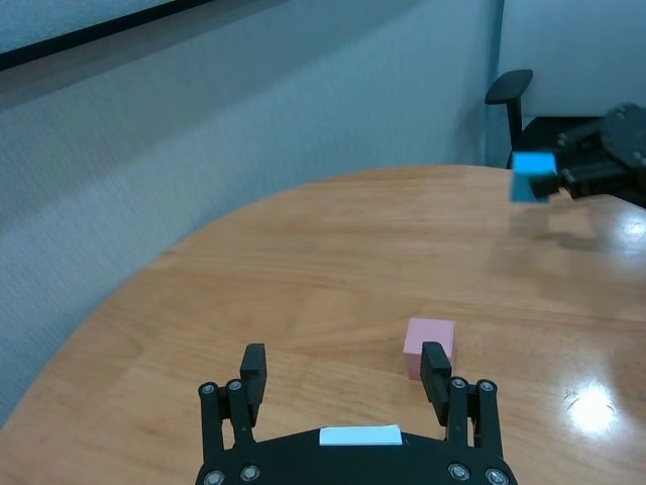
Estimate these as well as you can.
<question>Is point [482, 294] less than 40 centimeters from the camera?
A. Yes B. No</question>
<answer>A</answer>
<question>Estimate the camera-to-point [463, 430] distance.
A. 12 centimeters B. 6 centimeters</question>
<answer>A</answer>
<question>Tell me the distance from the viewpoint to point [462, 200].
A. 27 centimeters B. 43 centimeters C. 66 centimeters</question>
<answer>B</answer>
